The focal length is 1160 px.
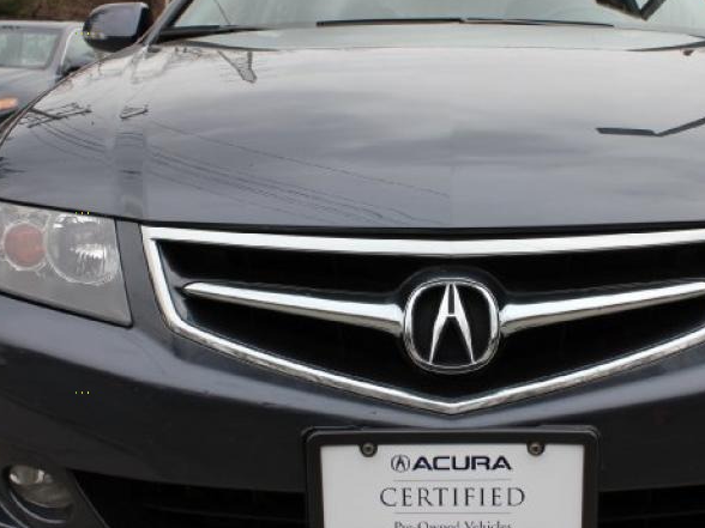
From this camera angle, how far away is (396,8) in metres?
2.84

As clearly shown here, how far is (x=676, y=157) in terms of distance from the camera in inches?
69.2

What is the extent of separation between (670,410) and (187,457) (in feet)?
2.21

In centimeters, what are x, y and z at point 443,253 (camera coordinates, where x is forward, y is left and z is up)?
(162, -13, 2)

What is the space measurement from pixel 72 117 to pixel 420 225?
0.78 m

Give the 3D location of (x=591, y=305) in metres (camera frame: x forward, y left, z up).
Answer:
(1.61, -0.34, -0.06)

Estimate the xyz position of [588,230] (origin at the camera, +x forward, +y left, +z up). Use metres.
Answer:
(1.63, -0.33, 0.05)

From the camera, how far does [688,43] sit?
2529 mm

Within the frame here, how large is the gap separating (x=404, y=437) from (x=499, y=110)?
633 mm

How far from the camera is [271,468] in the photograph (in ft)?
5.31

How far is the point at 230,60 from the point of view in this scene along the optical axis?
2418mm

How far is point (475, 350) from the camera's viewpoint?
1.60 m

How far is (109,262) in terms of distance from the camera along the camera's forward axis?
5.75 ft

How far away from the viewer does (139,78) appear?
2.33 m

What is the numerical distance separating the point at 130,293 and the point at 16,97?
7921mm

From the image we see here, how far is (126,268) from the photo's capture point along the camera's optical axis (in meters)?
1.73

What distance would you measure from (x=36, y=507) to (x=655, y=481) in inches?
36.5

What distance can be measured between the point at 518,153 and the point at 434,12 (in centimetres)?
112
